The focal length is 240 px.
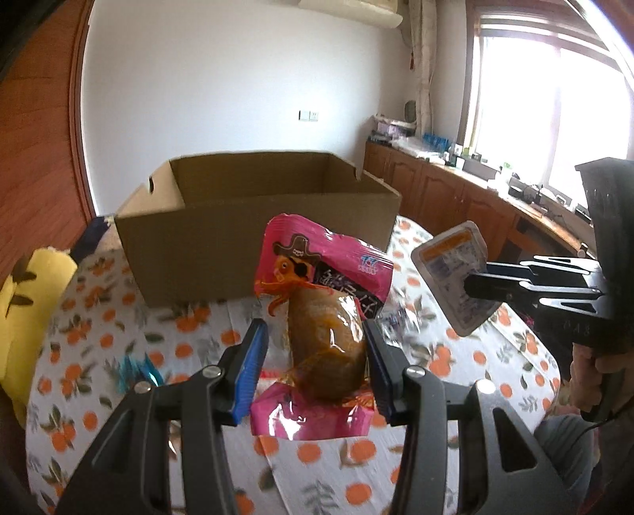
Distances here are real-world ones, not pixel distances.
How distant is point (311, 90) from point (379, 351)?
2.11m

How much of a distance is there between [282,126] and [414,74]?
1388 mm

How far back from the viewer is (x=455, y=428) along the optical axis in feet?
0.51

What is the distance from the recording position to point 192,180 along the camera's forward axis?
1.207ft

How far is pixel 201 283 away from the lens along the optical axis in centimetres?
23.7

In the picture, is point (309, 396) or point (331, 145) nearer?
point (309, 396)

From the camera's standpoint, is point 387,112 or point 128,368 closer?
point 128,368

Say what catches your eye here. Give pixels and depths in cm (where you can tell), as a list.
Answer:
- yellow plush toy [27,301]
- open brown cardboard box [254,233]: 22.1 cm
- orange-print bedspread [455,356]: 22.3 cm

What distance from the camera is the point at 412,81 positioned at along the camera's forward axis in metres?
1.73

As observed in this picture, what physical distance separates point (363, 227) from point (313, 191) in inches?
8.81

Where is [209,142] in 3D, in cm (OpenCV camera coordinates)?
(-82.9, -93.7, 160.7)

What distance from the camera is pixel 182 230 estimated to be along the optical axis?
19.3 cm

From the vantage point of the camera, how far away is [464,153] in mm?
1471

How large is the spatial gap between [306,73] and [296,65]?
112mm

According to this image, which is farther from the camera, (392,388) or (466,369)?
(466,369)

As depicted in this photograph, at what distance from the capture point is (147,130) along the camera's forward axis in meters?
1.32

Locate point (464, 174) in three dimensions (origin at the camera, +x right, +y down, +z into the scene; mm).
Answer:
(992, -593, 1331)

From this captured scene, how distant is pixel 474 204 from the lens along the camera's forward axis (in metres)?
1.18
